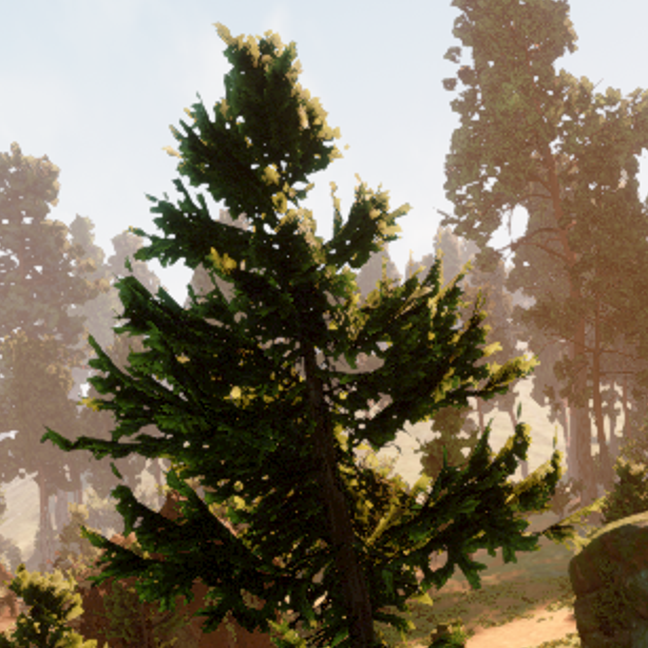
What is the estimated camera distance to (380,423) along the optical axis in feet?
32.3

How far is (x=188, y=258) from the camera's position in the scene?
36.7 ft

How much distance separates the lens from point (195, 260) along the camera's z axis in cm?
1118

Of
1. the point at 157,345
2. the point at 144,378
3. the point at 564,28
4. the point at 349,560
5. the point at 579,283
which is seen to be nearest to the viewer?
the point at 157,345

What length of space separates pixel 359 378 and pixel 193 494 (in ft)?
10.3

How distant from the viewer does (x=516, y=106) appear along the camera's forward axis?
5122 centimetres

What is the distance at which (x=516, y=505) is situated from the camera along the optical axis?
8613mm

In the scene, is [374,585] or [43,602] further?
[43,602]

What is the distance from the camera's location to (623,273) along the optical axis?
4874cm

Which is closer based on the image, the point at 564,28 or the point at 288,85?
the point at 288,85

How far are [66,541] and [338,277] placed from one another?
222 feet

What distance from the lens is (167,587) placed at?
8928 mm

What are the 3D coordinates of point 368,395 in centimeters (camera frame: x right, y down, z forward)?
(77, 122, 1130)

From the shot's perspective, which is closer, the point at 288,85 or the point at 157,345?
the point at 157,345

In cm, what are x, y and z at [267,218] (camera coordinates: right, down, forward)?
(-65, -130, 940)

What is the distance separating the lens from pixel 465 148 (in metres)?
55.3

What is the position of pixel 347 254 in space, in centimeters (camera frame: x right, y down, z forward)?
(45, -105, 1125)

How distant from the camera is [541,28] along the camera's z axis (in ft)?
195

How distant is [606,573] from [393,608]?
19.2 m

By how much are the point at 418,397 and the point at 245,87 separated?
5.20 m

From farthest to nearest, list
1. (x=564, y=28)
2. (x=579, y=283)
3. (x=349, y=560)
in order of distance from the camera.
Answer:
(x=564, y=28)
(x=579, y=283)
(x=349, y=560)

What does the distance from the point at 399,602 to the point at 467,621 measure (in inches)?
837

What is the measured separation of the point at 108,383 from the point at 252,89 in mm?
4797
